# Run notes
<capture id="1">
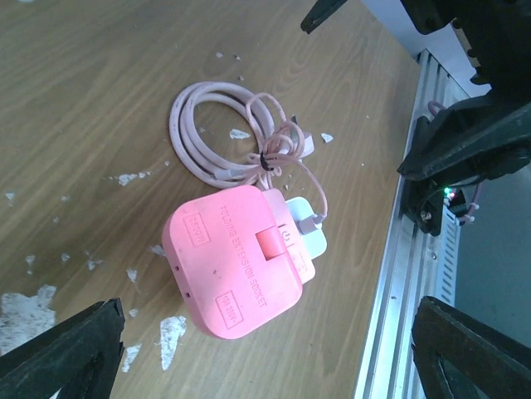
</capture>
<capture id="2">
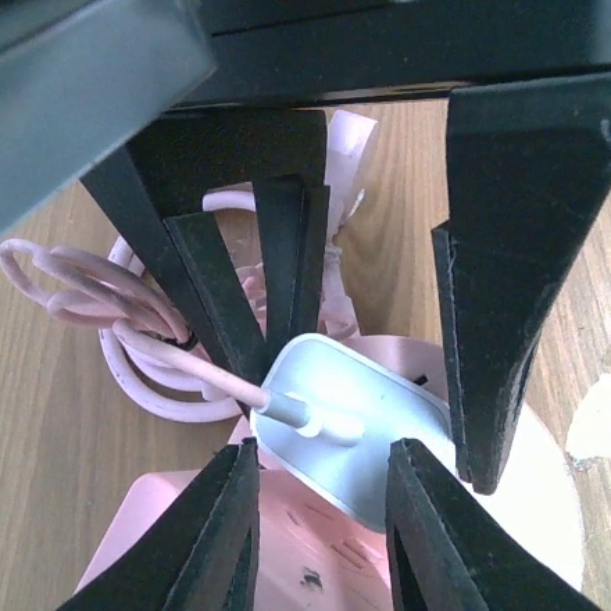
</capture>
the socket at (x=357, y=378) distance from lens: 11 centimetres
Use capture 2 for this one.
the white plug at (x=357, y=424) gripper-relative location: 1 centimetre right; 0 centimetres up; 1 centimetre forward
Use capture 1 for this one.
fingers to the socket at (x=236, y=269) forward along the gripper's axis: 5 centimetres
